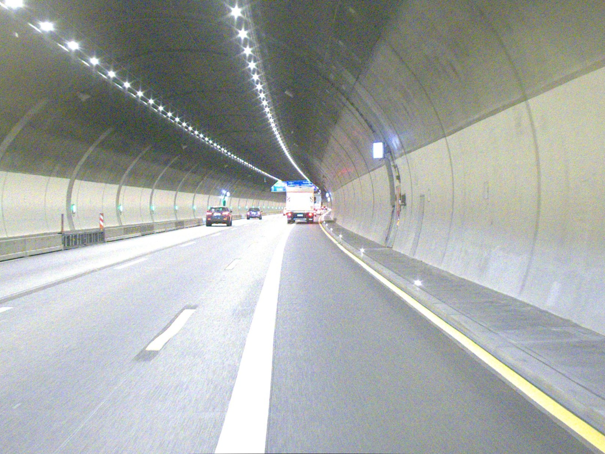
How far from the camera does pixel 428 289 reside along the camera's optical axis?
23.2 metres

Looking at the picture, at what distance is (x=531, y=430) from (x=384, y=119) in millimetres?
35326

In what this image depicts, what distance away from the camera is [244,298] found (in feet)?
70.3

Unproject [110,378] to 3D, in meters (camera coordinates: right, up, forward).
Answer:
(-1.71, -1.34, 11.53)

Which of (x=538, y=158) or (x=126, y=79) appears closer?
(x=538, y=158)

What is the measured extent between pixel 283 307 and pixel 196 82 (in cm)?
5160

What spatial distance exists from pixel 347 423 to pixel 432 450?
965mm

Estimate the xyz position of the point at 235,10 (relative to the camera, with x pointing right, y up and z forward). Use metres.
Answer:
(-2.17, 7.00, 42.12)

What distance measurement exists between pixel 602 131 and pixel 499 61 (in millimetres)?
5382

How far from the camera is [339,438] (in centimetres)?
869

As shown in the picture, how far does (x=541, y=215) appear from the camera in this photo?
1988 centimetres

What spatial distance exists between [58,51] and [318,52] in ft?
33.8

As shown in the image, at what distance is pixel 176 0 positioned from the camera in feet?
139

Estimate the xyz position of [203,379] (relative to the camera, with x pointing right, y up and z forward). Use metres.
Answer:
(-0.88, -1.35, 11.53)

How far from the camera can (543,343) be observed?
45.8ft

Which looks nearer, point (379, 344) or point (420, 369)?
point (420, 369)

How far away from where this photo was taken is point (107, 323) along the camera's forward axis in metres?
16.4

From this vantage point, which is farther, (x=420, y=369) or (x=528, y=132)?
(x=528, y=132)

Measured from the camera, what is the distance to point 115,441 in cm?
833

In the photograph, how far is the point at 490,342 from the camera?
14471 millimetres

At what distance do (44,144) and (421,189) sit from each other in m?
26.4

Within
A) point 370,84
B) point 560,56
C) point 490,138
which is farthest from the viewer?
point 370,84

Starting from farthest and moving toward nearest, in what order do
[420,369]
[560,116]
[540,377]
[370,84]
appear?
[370,84]
[560,116]
[420,369]
[540,377]
